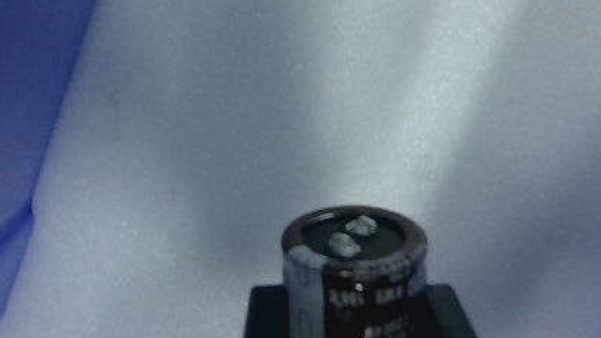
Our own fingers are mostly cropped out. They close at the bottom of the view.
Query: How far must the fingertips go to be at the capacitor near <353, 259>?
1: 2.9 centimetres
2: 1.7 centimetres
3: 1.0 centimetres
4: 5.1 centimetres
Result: 1: 2.9 centimetres
